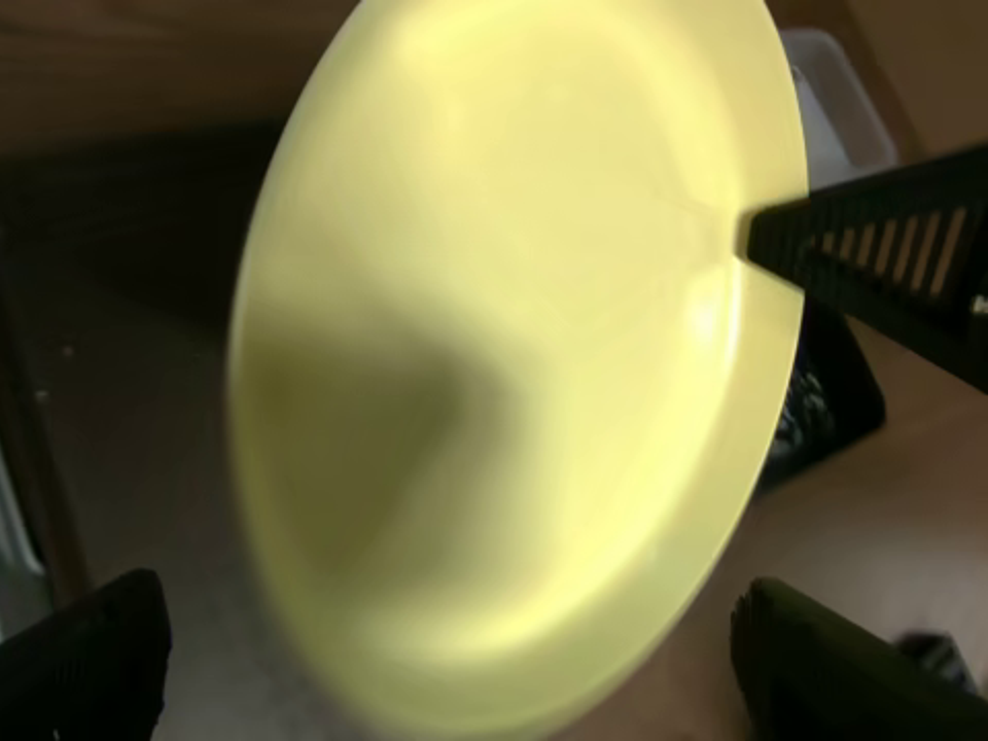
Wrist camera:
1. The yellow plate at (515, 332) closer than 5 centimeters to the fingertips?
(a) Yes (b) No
b
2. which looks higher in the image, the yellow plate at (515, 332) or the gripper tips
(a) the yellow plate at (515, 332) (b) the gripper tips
a
